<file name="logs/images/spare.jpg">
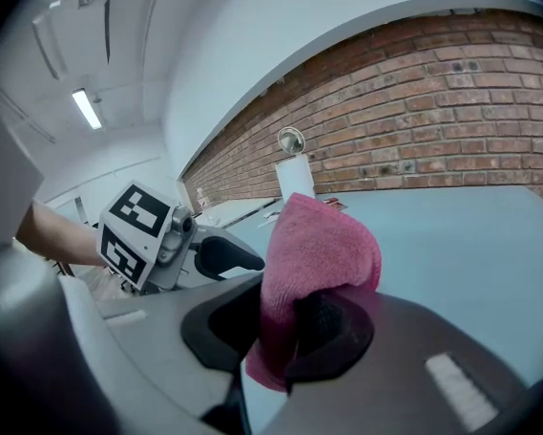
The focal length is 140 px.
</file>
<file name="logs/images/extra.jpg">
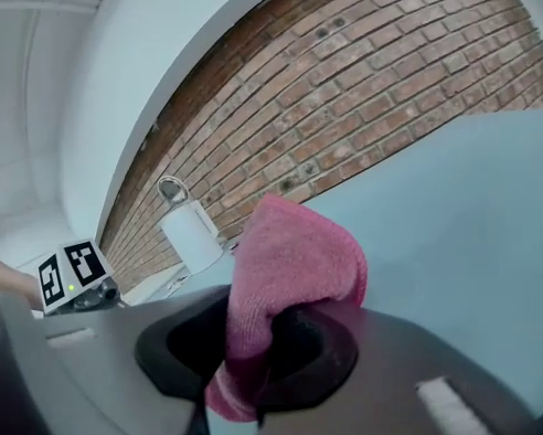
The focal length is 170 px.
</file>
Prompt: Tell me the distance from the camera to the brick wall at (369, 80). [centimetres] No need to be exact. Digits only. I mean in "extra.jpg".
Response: 36

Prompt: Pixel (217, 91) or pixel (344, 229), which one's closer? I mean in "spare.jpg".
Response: pixel (344, 229)

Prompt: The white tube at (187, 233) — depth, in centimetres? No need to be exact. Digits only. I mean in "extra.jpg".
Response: 49

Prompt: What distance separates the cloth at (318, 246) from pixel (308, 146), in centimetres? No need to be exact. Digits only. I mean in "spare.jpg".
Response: 71

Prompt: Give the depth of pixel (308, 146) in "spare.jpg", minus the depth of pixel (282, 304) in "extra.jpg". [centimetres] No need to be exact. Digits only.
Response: 59

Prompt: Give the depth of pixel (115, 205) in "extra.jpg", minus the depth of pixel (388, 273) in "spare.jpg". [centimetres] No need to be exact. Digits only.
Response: 84

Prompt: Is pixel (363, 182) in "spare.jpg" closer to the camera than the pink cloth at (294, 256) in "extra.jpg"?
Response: Nope

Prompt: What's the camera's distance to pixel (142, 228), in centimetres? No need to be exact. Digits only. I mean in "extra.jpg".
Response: 99

